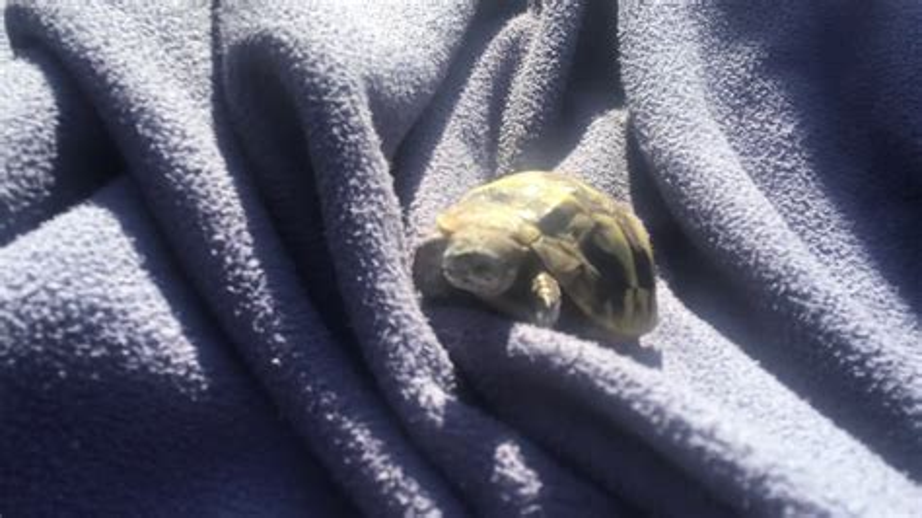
Query: Which one is deeper in the image, point <391, 302> or the tortoise shell? Answer in a sentence.
Result: That would be the tortoise shell.
Query: Which one is deeper in the image, point <804, 100> or point <390, 349>? Answer in a sentence.
Result: That would be point <804, 100>.
Query: Report the depth value at point <475, 115>. I need it in m. No need to be exact. Tell me briefly.
Result: Estimated at 0.27 meters.
